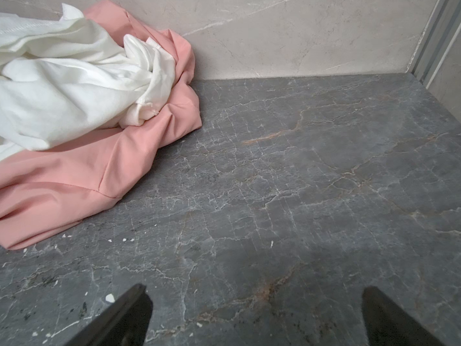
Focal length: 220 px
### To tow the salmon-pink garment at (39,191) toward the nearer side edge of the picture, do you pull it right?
no

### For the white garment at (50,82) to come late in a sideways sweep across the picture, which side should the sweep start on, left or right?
right

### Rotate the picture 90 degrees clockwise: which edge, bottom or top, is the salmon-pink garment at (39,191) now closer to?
top

